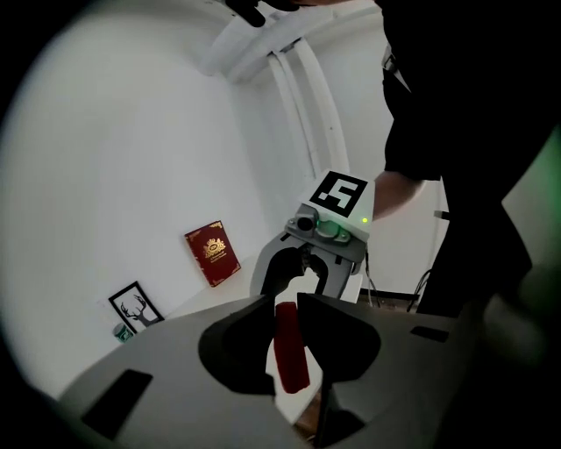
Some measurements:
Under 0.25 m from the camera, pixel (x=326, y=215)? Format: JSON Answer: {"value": true}
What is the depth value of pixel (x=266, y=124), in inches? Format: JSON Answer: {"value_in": 33.5}
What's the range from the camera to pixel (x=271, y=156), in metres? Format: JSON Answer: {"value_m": 0.890}
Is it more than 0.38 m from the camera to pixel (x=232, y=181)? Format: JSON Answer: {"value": true}
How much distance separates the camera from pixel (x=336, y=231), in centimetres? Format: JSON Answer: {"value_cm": 13.7}
